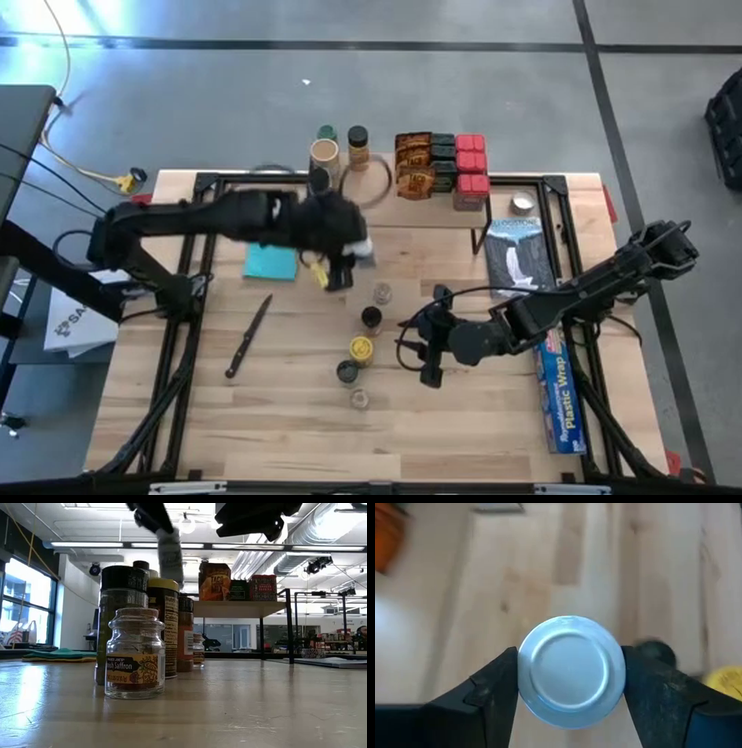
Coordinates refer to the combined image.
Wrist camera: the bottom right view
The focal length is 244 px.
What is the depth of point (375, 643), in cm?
23.1
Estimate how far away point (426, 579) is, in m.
0.24
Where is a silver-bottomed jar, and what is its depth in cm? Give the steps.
Location: (571, 670)
Edge pixels: (571, 615), (571, 728)
Size in the image = 728 − 615 = 113 px
Real size ≈ 4.5 cm
Depth = focal length × real size ÷ size in the image = 244 × 4.5 ÷ 113 = 9.7 cm
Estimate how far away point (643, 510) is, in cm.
38.9
